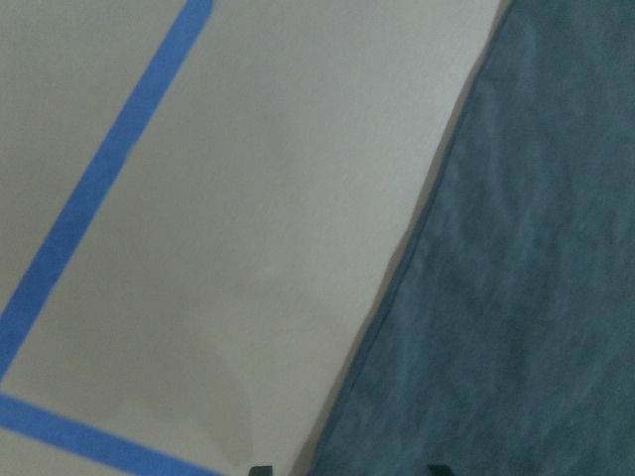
ok so the spot at pixel column 553, row 59 and the spot at pixel column 349, row 418, which one is further away from the camera in this shot
the spot at pixel column 553, row 59
Compute the depth of the spot at pixel column 444, row 81 in camera coordinates. Measure in m.
0.209 m
Quick one: depth of the spot at pixel column 405, row 375? Measure in m.
0.190 m
